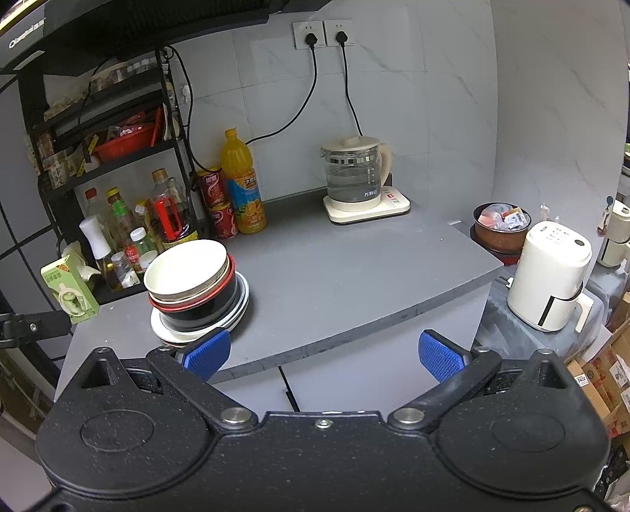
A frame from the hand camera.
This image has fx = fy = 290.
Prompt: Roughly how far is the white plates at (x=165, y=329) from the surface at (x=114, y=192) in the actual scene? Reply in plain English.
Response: Between the white plates at (x=165, y=329) and the surface at (x=114, y=192), the distance is 370 millimeters.

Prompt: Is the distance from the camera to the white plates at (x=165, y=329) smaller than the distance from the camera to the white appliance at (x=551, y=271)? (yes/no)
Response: yes

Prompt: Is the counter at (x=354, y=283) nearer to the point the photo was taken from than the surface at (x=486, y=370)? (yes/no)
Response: no

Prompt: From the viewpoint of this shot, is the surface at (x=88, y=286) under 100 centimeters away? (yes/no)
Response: yes

